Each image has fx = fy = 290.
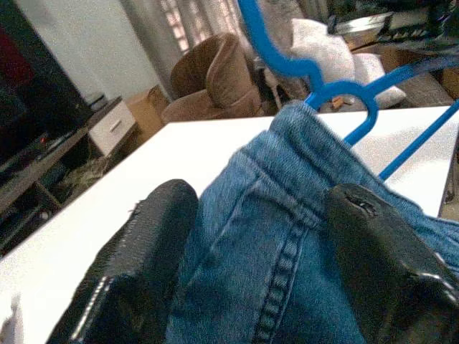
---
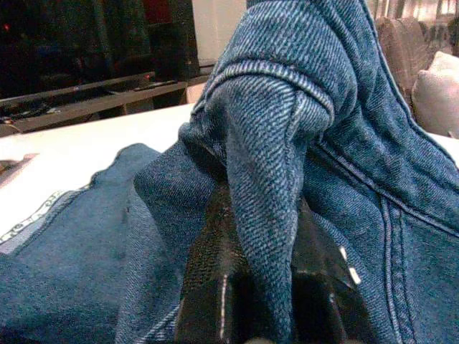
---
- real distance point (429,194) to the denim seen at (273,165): 9 centimeters
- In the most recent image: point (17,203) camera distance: 34 centimeters
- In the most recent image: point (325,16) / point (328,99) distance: 2 centimeters
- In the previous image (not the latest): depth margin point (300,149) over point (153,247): 4 centimeters
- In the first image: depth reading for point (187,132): 80 centimeters
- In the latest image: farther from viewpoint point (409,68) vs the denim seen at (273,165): Point (409,68)
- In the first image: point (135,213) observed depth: 8 centimeters
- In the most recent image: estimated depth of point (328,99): 7 centimeters
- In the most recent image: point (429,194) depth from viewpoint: 12 centimeters
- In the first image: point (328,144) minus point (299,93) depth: -85 centimeters
